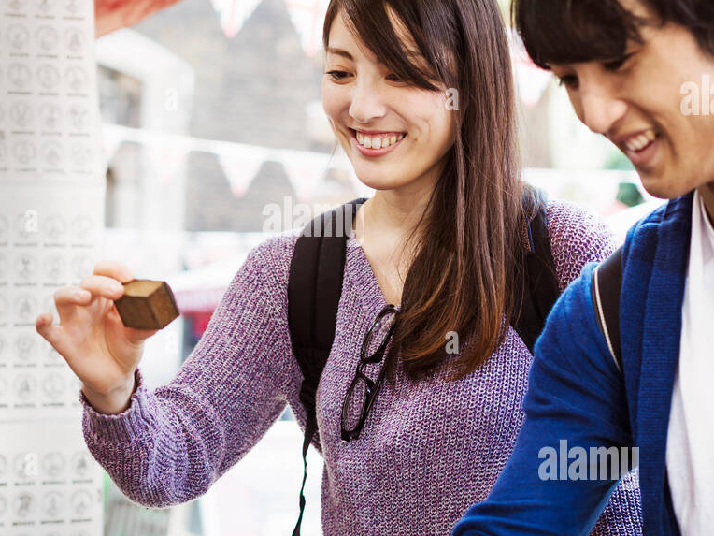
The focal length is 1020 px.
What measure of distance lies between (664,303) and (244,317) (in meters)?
0.70

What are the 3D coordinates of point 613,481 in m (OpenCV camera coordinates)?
(0.29, 0.24, 1.16)

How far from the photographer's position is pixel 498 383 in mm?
1383

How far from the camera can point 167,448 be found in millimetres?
1454

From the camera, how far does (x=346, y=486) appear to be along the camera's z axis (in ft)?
4.70

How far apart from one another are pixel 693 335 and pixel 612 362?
100 mm

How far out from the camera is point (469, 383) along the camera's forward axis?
1383 mm

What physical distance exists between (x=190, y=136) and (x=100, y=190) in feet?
17.5

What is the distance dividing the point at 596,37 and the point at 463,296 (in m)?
0.53

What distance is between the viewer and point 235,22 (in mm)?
4385

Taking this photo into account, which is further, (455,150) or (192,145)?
(192,145)

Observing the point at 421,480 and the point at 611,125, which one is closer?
the point at 611,125

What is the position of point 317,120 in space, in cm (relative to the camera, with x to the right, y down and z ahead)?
(-31, -115, 796)

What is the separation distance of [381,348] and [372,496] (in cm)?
20

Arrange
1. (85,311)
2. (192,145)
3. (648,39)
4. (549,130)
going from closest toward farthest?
(648,39)
(85,311)
(192,145)
(549,130)

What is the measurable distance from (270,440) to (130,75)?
4.15 meters

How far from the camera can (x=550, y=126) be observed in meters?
7.35

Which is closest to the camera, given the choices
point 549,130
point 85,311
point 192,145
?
point 85,311

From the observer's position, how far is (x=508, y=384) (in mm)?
1385

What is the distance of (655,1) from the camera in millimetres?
958

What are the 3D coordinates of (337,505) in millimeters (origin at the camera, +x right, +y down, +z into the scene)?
(-28, 341, 1470)

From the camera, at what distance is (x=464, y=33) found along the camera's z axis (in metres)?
1.48
